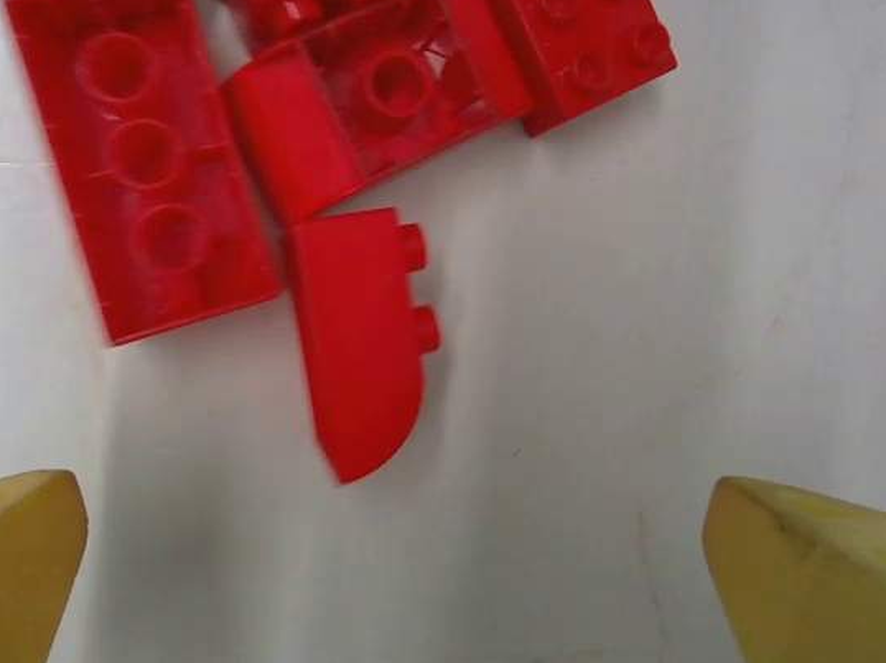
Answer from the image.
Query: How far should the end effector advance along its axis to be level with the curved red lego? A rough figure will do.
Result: 27 millimetres
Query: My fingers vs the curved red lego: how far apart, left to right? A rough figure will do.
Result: Left: 7 millimetres
